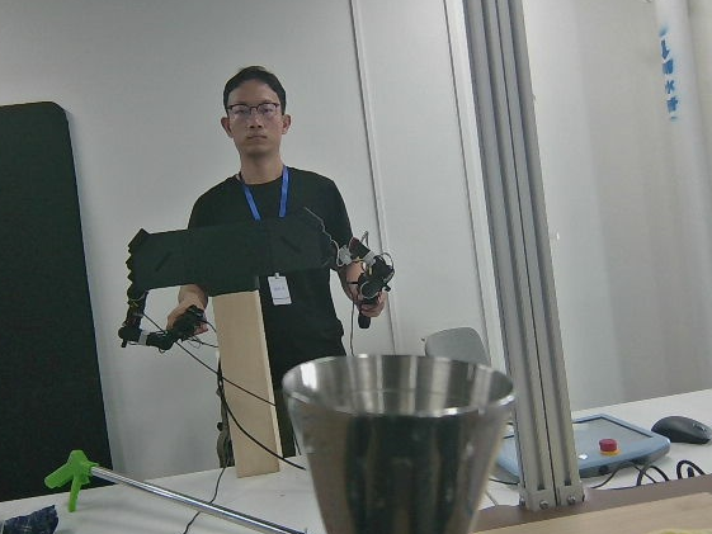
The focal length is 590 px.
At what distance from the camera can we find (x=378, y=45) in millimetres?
2619

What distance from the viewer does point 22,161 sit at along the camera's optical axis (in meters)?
2.37

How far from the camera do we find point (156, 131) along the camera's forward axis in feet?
8.18

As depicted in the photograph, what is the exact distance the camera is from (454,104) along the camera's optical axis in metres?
2.65

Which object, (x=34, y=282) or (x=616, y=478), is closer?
(x=616, y=478)

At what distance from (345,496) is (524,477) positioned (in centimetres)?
54.5

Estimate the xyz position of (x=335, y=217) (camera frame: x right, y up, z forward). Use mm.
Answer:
(-62, 152, 1817)

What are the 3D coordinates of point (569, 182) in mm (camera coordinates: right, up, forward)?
(969, 386, 2709)

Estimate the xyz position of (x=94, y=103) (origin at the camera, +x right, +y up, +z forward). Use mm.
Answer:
(-1093, 685, 2465)

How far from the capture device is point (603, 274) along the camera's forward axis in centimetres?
271.5

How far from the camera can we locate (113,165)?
2464 millimetres

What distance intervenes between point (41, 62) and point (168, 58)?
518mm

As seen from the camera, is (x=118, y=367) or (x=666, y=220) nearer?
(x=118, y=367)

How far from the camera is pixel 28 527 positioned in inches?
40.53

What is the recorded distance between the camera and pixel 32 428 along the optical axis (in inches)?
91.01

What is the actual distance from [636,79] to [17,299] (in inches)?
112.57

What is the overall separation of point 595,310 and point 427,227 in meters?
0.87

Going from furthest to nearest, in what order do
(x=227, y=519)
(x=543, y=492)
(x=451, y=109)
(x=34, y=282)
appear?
(x=451, y=109), (x=34, y=282), (x=227, y=519), (x=543, y=492)

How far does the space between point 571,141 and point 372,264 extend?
177.2 centimetres

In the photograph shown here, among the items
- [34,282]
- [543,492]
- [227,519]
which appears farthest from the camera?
[34,282]

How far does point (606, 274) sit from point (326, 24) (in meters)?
1.68

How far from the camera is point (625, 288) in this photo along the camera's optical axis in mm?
2723
